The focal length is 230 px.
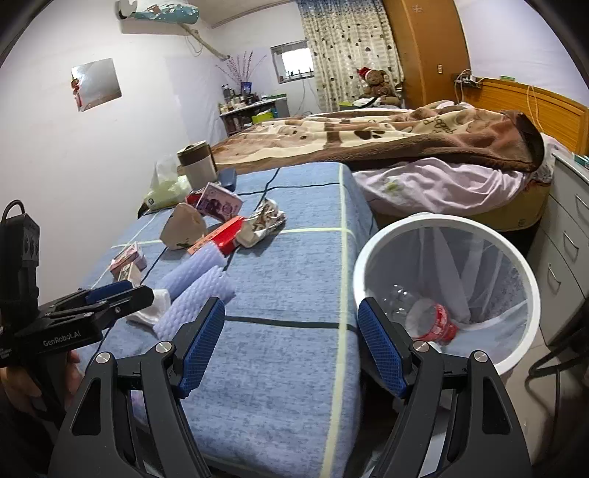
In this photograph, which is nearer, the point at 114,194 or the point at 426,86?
the point at 114,194

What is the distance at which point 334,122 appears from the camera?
3.866 ft

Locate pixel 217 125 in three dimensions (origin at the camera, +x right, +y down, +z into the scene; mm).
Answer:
(-817, -1370, 2281)

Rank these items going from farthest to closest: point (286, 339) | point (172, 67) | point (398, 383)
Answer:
point (172, 67), point (286, 339), point (398, 383)

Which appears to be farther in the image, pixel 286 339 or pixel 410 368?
pixel 286 339

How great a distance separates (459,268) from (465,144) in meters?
0.575

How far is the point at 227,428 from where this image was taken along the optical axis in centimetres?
13.8

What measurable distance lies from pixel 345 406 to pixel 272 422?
0.195 ft

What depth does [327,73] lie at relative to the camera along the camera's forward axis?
2060mm

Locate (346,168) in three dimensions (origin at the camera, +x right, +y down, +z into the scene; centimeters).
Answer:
(14.5, -18.9, 53.3)

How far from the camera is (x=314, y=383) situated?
0.532ft

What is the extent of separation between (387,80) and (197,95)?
2.098 m

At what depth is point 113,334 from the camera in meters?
0.241

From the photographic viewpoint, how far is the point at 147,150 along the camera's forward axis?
142.7 cm

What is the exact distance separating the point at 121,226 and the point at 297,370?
63.12 inches

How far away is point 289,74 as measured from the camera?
2.256m

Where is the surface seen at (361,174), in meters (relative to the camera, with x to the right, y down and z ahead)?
(0.207, -0.199, 0.603)

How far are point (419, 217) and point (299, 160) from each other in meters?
0.533

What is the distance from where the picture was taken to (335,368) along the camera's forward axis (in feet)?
0.552

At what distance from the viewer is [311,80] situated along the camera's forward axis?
222.0cm

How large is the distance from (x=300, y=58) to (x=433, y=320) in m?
3.006

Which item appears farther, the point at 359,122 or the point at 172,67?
the point at 172,67

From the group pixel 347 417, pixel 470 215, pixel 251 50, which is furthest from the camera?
pixel 251 50
